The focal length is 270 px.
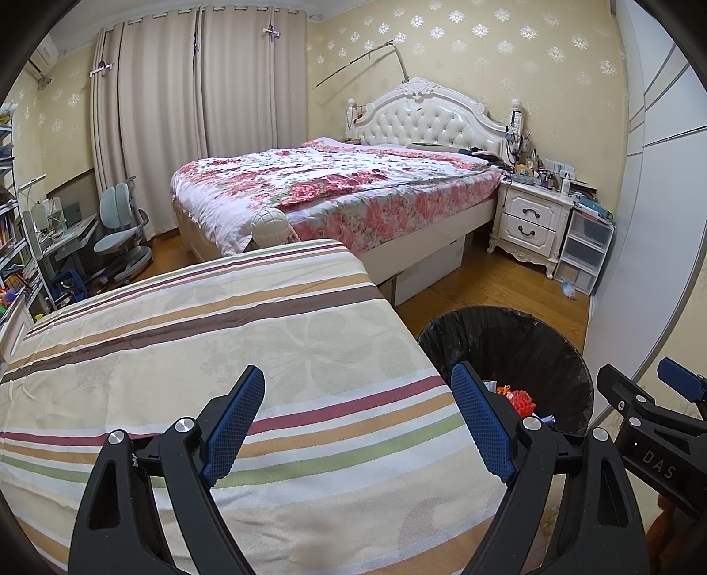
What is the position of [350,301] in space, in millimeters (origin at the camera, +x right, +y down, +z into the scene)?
(-7, 5, 310)

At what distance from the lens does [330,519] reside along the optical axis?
123mm

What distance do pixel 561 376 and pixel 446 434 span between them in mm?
286

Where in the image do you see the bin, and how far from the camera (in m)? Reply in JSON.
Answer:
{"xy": [522, 350], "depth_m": 0.383}

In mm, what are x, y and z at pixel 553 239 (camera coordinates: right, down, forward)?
(1263, -369, 1386)

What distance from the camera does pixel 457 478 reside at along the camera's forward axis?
5.70 inches

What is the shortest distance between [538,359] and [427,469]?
32.4cm

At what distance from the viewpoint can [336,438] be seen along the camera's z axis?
17.4 centimetres

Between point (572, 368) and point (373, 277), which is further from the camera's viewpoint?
point (373, 277)

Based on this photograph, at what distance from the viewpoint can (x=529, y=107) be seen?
4.495ft

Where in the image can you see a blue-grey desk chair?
[119, 235]

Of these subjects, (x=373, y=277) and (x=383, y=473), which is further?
(x=373, y=277)

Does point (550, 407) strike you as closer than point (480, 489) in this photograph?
No

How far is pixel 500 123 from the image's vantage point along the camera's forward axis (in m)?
1.59

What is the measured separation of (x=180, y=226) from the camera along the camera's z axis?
6.012 feet

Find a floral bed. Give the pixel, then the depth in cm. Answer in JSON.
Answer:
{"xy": [336, 190], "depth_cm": 76.5}

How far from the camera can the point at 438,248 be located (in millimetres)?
1274

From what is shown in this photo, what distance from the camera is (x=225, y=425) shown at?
7.3 centimetres

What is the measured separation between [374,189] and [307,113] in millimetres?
2743

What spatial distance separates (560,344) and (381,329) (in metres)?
0.31
